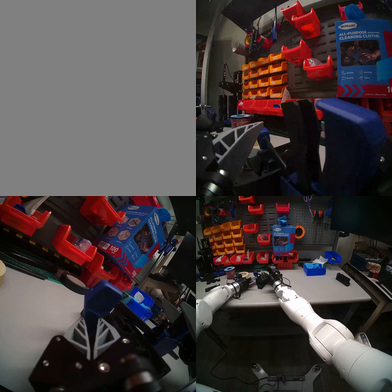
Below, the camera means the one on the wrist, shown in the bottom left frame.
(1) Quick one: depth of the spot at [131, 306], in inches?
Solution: 20.5 in
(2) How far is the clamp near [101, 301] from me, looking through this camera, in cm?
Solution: 9.2 cm
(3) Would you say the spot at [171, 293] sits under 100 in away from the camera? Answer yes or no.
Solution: yes
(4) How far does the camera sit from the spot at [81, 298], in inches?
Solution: 11.6 in
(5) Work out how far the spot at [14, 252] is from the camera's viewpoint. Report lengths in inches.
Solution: 8.5 in
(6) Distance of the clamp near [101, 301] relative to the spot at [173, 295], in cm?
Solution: 155.6 cm
